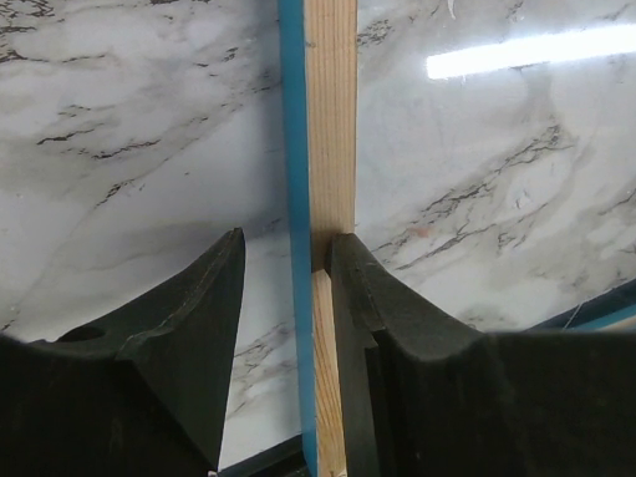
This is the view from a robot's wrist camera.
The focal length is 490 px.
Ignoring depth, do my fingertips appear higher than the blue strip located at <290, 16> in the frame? no
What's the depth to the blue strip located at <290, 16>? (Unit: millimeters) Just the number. 126
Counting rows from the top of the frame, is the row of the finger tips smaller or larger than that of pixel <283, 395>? smaller
